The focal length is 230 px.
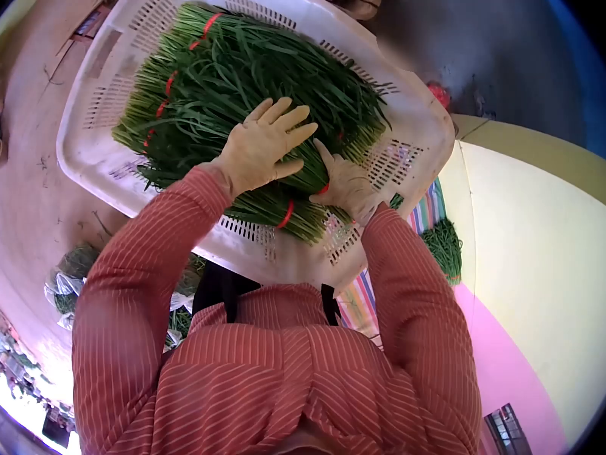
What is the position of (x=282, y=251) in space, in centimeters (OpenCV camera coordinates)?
(-4.8, 5.6, 53.8)

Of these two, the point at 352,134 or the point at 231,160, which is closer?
the point at 231,160

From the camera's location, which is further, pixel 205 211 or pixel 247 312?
pixel 247 312

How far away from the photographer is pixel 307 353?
0.202 m

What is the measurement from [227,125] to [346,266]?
35.9 centimetres

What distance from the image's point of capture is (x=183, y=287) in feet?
3.507

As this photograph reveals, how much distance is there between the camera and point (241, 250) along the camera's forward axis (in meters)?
0.441

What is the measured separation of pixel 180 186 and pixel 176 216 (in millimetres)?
41

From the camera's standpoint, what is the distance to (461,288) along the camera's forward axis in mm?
1438

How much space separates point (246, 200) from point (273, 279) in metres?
0.183

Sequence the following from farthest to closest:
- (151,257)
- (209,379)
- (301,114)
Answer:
(301,114) > (151,257) > (209,379)

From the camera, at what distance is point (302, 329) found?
24.4cm

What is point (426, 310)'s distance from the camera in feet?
0.821

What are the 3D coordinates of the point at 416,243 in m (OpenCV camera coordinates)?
(0.174, 0.023, 0.326)

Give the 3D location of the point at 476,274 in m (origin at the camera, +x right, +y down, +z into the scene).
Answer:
(1.119, 0.294, 1.159)

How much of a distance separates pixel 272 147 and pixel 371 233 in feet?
0.699

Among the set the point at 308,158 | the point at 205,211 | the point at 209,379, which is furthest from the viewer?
the point at 308,158

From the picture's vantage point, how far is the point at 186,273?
112.6 cm

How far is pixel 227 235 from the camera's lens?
449mm

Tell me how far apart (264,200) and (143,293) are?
350 millimetres

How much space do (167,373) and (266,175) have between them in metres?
0.261

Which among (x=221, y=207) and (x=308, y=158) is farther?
(x=308, y=158)

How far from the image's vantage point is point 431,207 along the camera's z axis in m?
1.242
